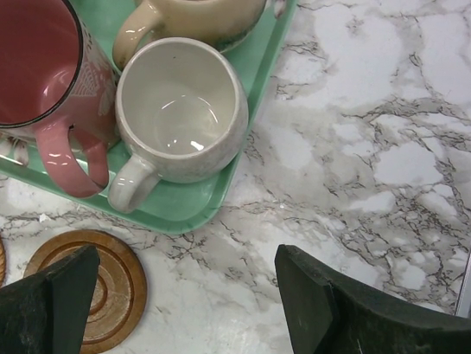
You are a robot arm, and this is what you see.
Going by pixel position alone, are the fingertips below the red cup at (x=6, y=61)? Yes.
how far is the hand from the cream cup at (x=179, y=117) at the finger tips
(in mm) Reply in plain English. Looks like 174 mm.
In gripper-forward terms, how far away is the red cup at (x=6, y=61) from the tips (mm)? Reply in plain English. Something like 145 mm.
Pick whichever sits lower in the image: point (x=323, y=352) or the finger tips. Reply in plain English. Point (x=323, y=352) is lower in the image.
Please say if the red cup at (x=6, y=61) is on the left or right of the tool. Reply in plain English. Left for the red cup at (x=6, y=61).
